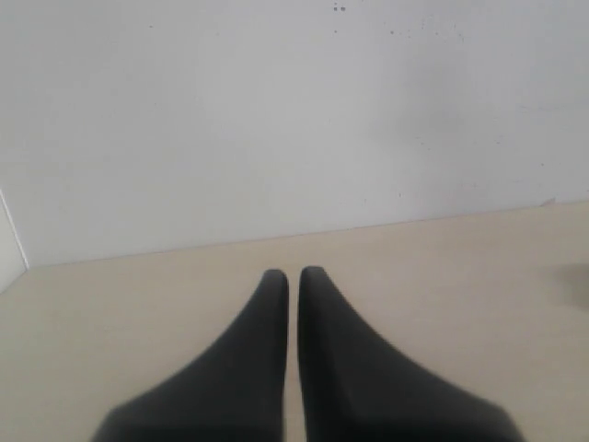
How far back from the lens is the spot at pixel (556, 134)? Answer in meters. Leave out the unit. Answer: 0.655
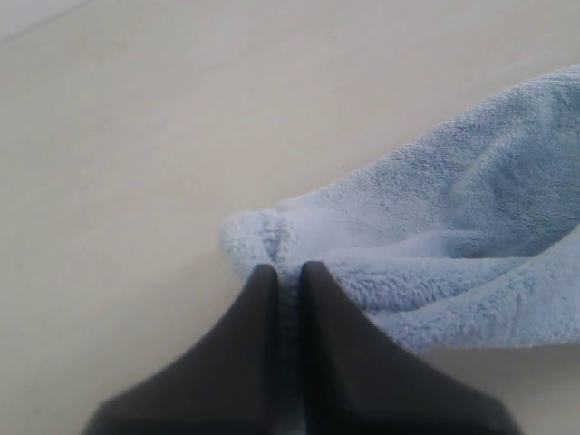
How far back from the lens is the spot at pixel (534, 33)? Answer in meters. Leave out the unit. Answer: 0.399
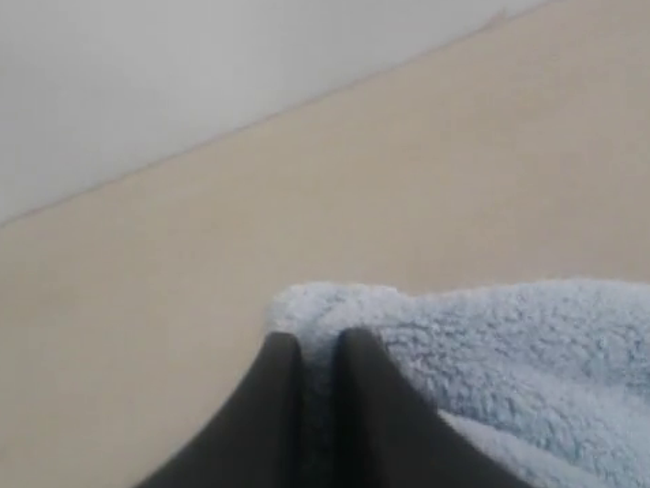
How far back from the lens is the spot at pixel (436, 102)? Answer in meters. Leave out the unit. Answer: 0.514
